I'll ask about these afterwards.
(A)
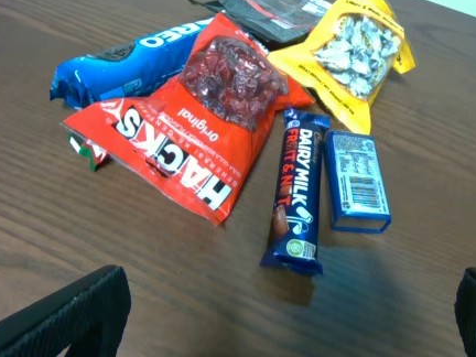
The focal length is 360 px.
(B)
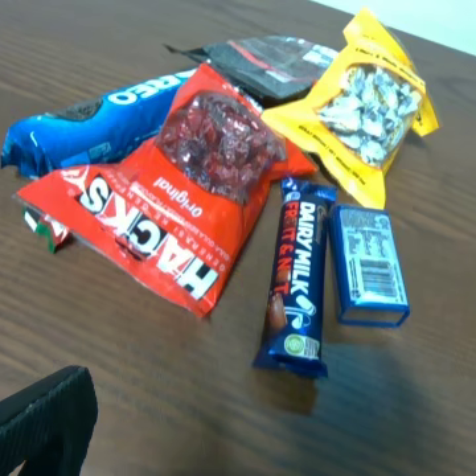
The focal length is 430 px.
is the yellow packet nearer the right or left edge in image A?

Right.

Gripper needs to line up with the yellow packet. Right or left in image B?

Right.

